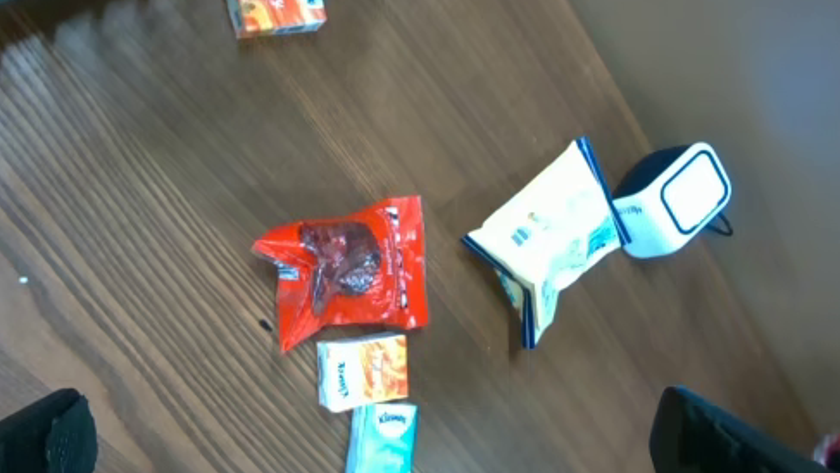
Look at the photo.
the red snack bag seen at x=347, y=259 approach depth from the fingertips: 30 cm.
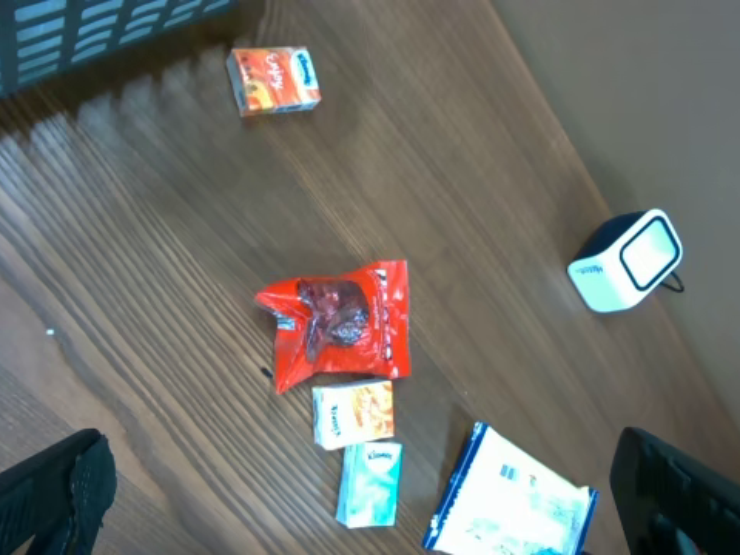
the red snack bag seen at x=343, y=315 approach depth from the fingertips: 30 cm.
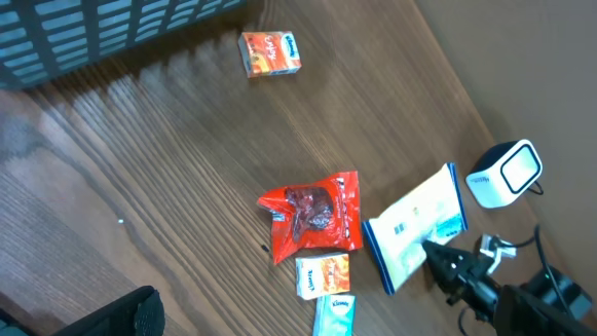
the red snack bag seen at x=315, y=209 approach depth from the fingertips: 30 cm.
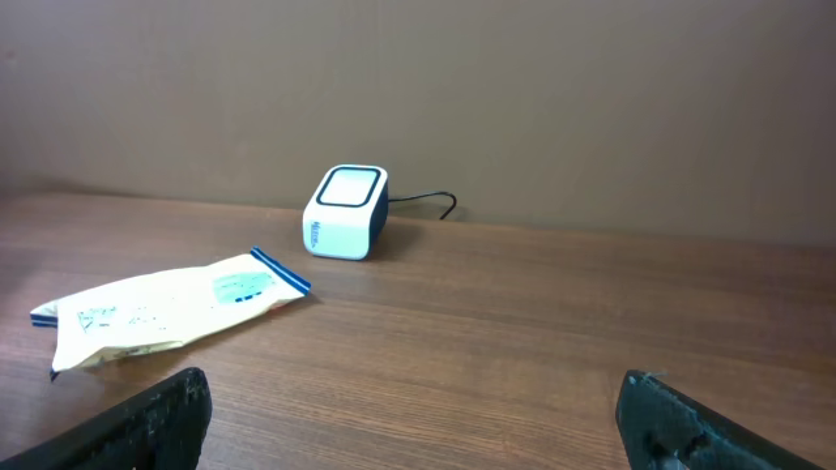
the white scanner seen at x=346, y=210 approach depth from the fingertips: 41 cm.
